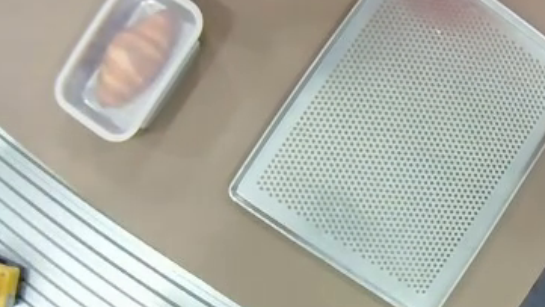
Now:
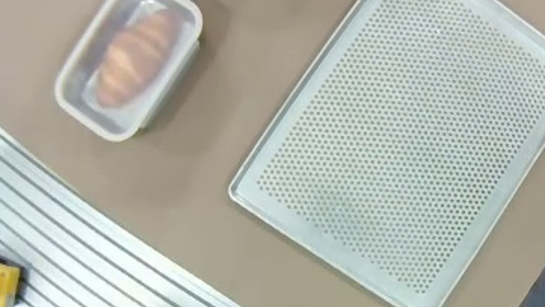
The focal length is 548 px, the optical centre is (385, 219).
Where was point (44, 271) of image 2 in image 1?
[44, 271]
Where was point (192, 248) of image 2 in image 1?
[192, 249]
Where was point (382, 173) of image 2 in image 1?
[382, 173]
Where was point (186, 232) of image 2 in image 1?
[186, 232]
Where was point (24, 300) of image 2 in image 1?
[24, 300]
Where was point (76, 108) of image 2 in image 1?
[76, 108]
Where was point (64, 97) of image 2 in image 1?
[63, 97]
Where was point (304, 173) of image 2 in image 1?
[304, 173]
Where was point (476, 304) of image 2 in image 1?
[476, 305]
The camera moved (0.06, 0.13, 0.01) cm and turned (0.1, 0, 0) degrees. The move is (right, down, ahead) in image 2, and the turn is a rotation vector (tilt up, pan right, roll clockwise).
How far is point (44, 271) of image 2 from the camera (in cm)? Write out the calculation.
Match in image 1: (44, 271)
Lens distortion: too large to triangulate
Depth by eye: about 77.4 cm
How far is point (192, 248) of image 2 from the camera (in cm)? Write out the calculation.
Match in image 1: (192, 249)
Lens distortion: too large to triangulate
Depth by eye: about 66.5 cm
